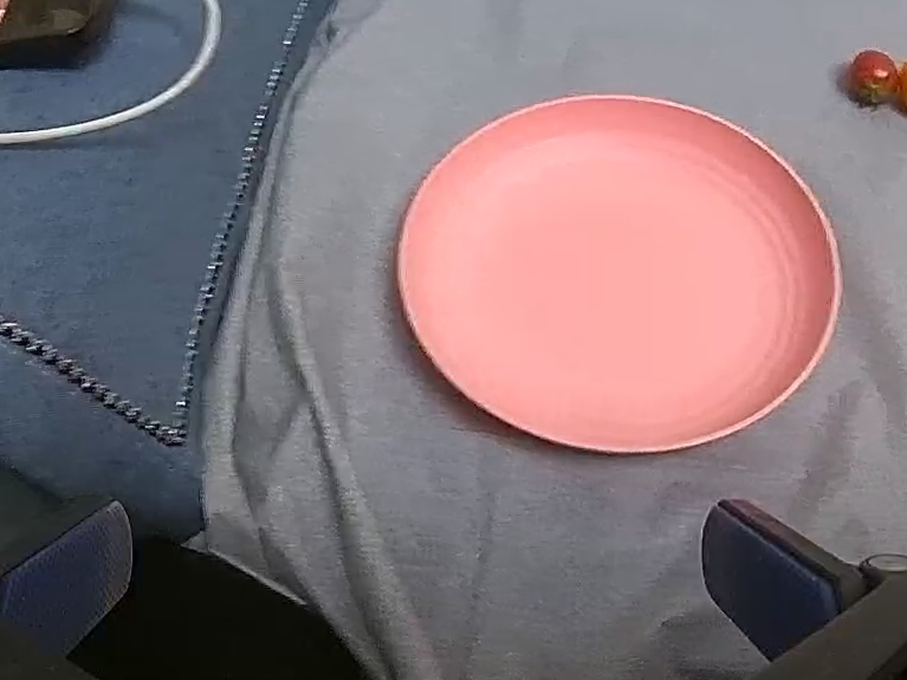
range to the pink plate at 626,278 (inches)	15.5
